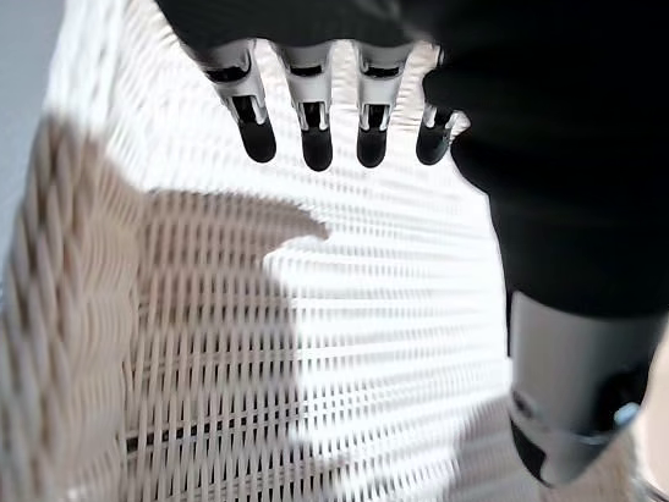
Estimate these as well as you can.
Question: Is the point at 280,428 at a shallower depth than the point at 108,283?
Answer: nope

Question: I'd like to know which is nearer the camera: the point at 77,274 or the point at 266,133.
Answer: the point at 77,274

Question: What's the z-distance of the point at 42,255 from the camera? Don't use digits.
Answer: four inches

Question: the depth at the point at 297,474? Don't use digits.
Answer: seven inches

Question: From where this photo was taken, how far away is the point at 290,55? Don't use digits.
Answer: four inches

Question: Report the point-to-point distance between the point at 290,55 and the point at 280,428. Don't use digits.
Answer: seven inches

